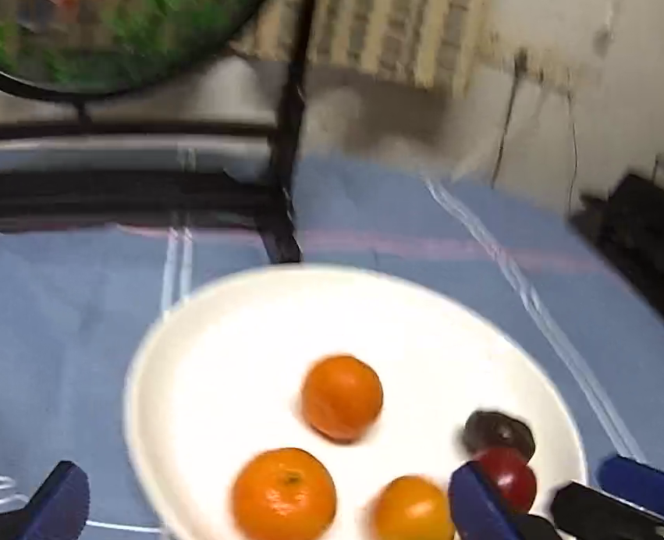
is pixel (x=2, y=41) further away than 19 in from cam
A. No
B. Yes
A
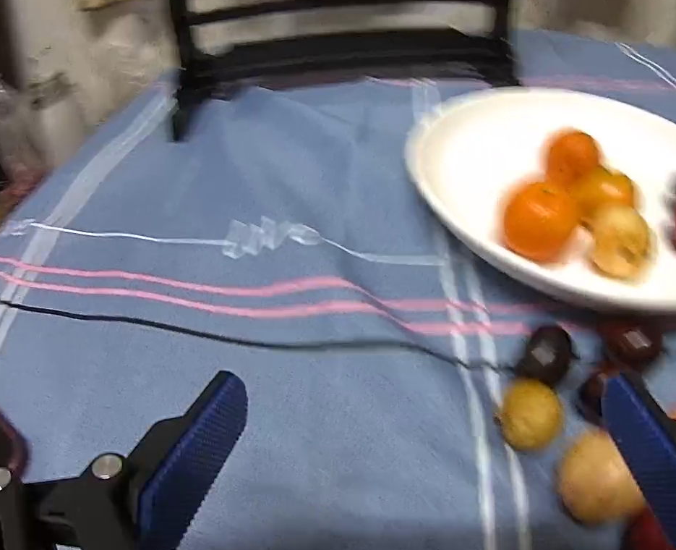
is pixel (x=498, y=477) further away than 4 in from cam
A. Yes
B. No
A
